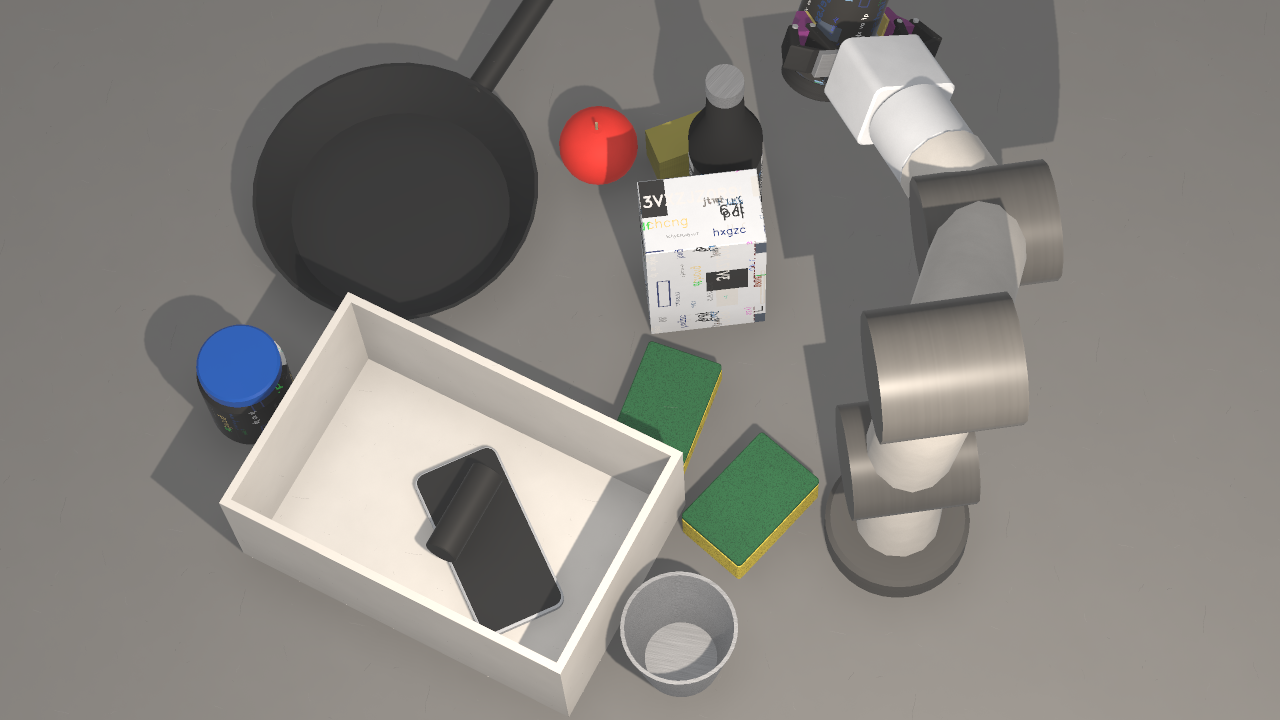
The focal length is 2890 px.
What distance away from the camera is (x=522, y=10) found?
8.084 feet

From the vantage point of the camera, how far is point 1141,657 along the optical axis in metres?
2.288

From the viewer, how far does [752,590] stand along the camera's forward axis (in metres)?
2.320

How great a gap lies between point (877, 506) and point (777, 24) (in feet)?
1.799

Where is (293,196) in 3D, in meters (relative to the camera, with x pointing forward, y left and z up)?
(2.463, 0.295, 0.139)

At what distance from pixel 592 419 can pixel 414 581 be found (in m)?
0.209

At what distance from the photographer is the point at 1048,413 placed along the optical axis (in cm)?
237.0

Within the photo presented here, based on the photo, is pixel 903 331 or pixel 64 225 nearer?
pixel 903 331

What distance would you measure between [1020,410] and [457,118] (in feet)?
2.549

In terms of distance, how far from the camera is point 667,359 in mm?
2369

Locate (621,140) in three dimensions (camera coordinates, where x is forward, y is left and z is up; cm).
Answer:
(241.7, 1.5, 18.3)

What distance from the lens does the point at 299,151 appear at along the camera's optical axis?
2465 mm

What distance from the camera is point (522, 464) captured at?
236.4 cm

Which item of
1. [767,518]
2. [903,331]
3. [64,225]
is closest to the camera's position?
[903,331]

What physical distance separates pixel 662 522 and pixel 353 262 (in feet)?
1.200

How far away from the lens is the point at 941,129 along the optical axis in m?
2.101

